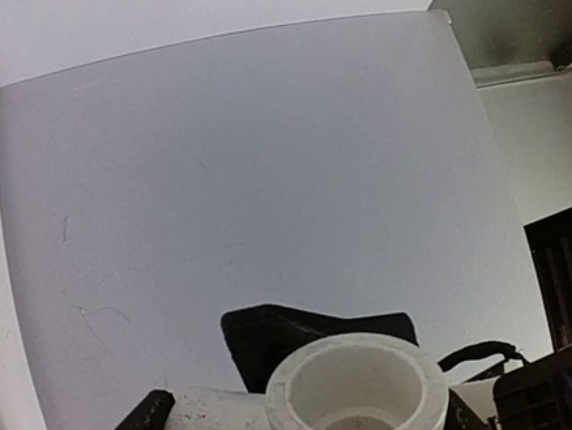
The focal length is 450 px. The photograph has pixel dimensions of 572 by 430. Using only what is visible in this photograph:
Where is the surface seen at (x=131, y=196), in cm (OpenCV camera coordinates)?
(-26.6, -2.9, 73.5)

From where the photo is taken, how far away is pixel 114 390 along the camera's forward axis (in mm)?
675

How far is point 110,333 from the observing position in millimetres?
691

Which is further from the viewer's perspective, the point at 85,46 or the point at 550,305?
the point at 550,305

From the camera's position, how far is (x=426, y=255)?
31.05 inches

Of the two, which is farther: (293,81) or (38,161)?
(293,81)

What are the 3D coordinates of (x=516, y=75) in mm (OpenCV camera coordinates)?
(907, -541, 1528)

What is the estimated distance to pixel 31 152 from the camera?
714 millimetres

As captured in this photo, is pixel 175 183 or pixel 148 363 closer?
pixel 148 363

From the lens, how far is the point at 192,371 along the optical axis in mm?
701

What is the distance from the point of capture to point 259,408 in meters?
0.085

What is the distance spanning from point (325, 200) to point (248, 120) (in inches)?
7.88

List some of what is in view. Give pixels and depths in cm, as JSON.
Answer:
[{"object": "open round socket", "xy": [357, 395], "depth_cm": 8.7}]

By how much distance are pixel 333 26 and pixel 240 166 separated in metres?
0.355

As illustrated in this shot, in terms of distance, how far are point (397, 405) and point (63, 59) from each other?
83.9 cm

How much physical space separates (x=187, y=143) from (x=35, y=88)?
326mm

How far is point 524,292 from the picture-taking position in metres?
0.803

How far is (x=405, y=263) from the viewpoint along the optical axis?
781 millimetres
